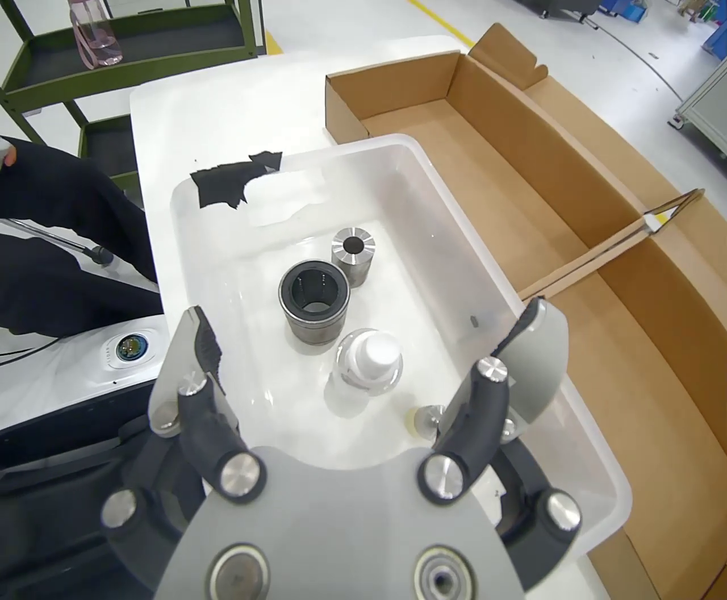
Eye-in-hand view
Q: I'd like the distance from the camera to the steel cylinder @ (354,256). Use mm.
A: Depth: 234mm.
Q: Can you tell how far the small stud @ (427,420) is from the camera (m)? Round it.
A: About 0.19m from the camera.
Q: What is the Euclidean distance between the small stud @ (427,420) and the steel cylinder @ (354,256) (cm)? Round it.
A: It comes to 14cm.
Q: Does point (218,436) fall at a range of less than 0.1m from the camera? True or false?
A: True
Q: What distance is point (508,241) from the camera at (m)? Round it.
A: That's 0.31m.
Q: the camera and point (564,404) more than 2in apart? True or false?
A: True
